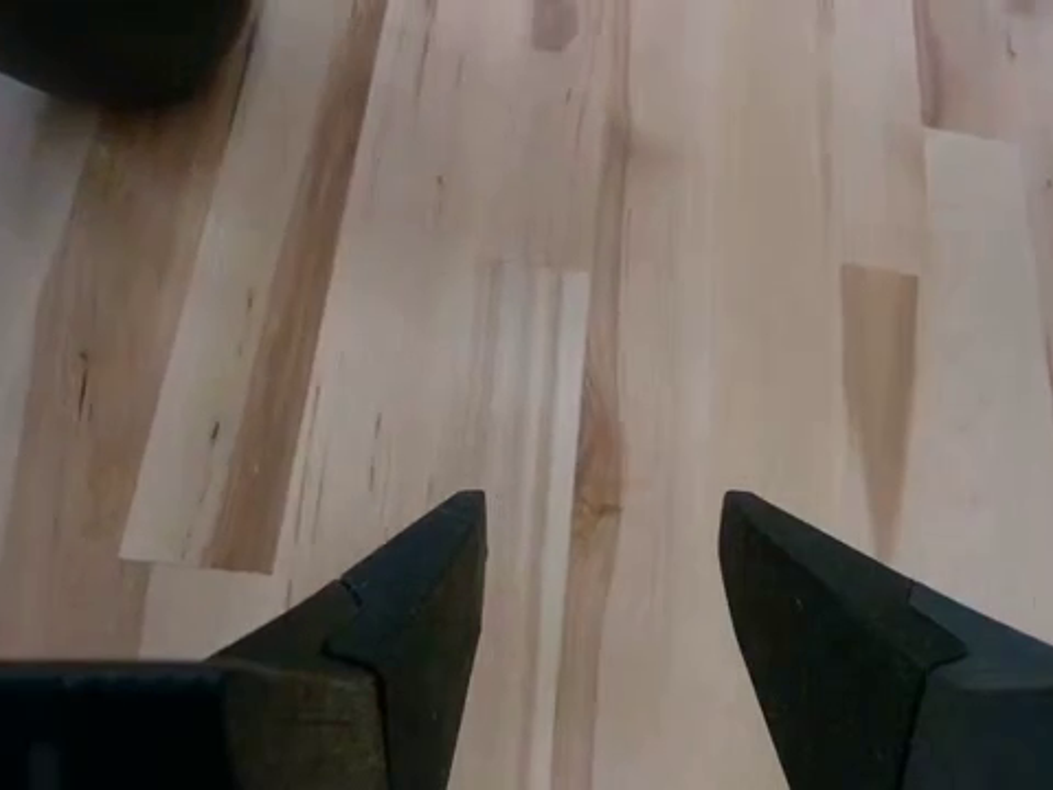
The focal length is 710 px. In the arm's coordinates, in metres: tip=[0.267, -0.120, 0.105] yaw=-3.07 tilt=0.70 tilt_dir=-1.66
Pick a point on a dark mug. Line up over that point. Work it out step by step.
Dark mug: at (121, 53)
Spot straight below the gripper: (532, 588)
Offset right in the picture ≈ -0.130 m
Offset up in the picture ≈ 0.152 m
Picture right, in the arm's axes = (cos(yaw), sin(yaw)) = (cos(-3.07), sin(-3.07)) = (-0.997, -0.072)
Picture up, in the arm's axes = (-sin(yaw), cos(yaw)) = (0.072, -0.997)
Move = offset right × picture right + offset up × picture up = -0.130 × (-0.997, -0.072) + 0.152 × (0.072, -0.997) = (0.141, -0.142) m
Goal = tip + move = (0.267, -0.120) + (0.141, -0.142) = (0.408, -0.262) m
Length of the move = √(0.141² + (-0.142)²) = 0.200 m
Lined up to begin with (within 0.02 m)? 0.200 ≥ 0.02, so no
